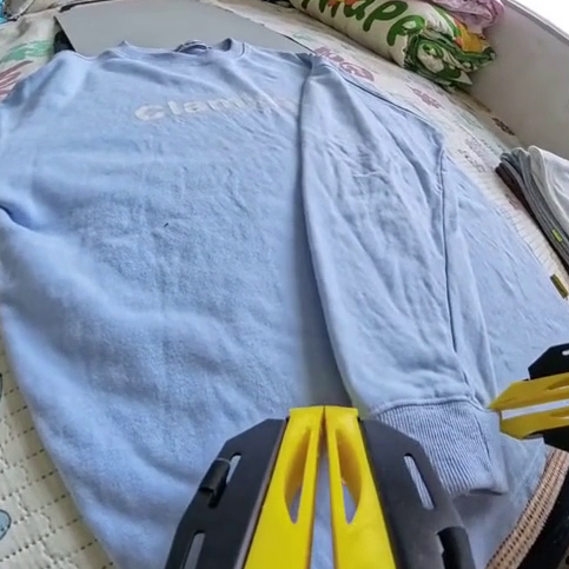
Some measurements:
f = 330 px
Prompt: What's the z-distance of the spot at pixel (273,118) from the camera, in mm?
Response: roughly 574mm

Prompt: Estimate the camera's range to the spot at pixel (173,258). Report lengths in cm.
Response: roughly 32.8cm

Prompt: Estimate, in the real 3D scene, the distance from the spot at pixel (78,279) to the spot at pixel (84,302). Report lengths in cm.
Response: roughly 2.7cm

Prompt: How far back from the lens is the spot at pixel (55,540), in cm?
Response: roughly 17.2cm

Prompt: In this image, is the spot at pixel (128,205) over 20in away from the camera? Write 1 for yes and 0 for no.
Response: 0

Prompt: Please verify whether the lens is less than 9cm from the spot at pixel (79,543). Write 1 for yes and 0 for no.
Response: 0

